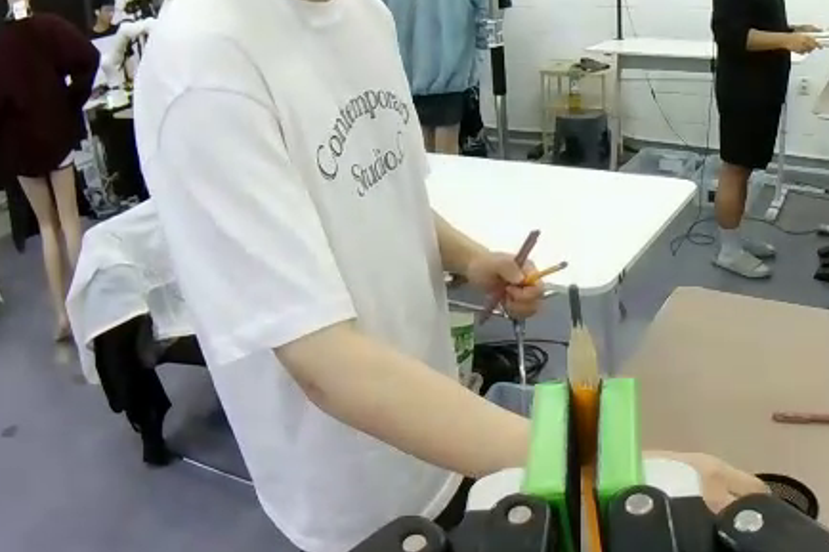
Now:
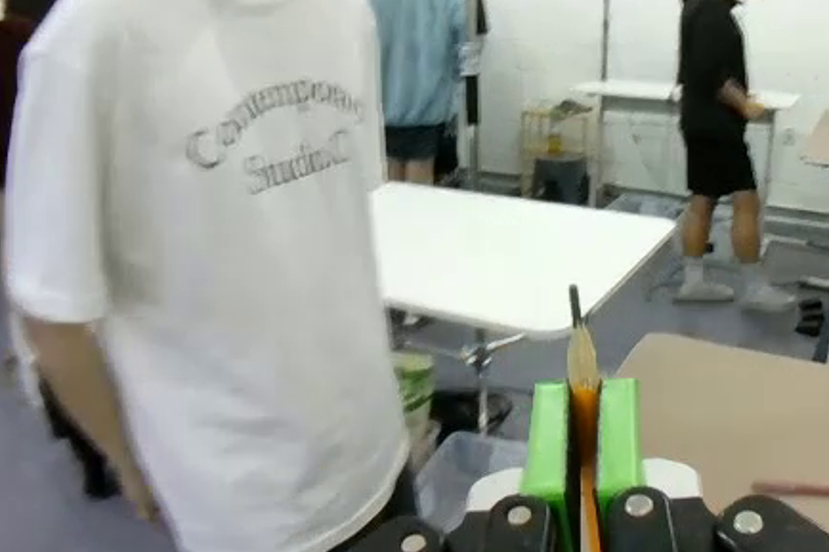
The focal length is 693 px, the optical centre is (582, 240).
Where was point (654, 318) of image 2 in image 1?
[681, 272]
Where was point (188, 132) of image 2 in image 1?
[296, 148]
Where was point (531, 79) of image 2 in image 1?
[549, 39]
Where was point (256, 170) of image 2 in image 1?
[352, 174]
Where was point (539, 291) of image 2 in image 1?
[570, 253]
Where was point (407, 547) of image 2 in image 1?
on the gripper
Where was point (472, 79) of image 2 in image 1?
[498, 50]
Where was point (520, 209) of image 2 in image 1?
[547, 174]
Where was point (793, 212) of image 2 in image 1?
[810, 161]
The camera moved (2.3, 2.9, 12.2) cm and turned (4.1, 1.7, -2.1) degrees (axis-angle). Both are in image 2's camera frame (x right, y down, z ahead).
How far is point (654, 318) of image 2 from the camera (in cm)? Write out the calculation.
Same point in image 1: (681, 272)
Lens distortion: small
With the camera's turn undone = (681, 272) rotated by (-4.1, -1.7, 2.1) degrees = (658, 325)
Shift in y = 325 − 318 = 7 px, too small to triangulate
Estimated depth ≈ 309.0 cm
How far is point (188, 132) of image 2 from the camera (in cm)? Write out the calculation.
Same point in image 1: (296, 148)
Lens distortion: too large to triangulate
Estimated depth ≈ 45.1 cm
